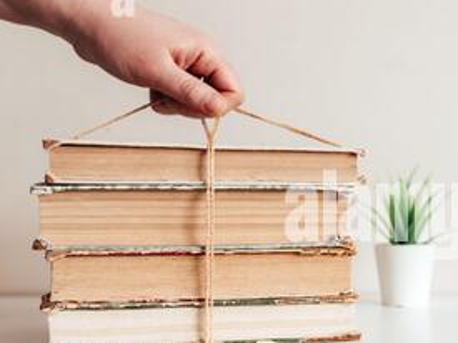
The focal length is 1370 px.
Length of the old book at (194, 164) (longest side)? [inches] Roughly is fine. Digits only.
8
Tell me if the white ceramic pot would slide into a 0.9 in opening without touching the sides.
no
Which is the more faraway one, the white ceramic pot or the old book at (194, 164)?
white ceramic pot
